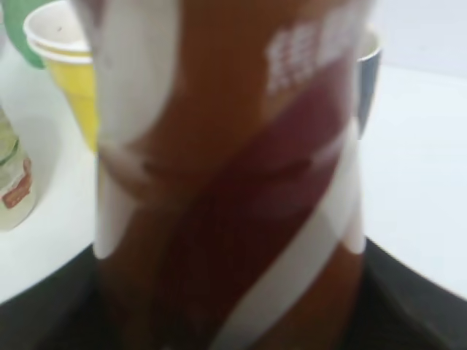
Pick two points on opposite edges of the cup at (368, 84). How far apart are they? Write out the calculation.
True span ≈ 5.8 cm
Edges: (365, 127), (372, 29)
Span in the image = √((372 - 365)² + (127 - 29)²) = 98 px
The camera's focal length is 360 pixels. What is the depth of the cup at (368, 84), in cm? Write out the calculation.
Distance from the camera = focal length × true span / span in the image = 360 × 5.8 / 98 = 21.3 cm
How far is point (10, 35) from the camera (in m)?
0.29
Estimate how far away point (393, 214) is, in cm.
21.0
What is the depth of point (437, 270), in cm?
18.6
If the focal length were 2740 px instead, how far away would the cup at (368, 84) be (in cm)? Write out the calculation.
Distance from the camera = focal length × true span / span in the image = 2740 × 5.8 / 98 = 162.2 cm
